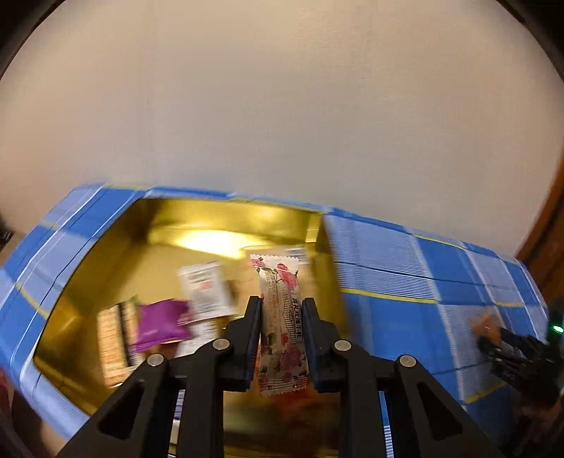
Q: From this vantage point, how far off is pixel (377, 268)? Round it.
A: The camera is 30 centimetres from pixel (377, 268).
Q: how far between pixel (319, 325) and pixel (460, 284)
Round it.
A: Straight line: 37 centimetres.
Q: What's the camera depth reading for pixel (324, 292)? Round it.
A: It's about 21 centimetres away.
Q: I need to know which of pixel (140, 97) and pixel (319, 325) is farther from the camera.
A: Pixel (140, 97) is further away.
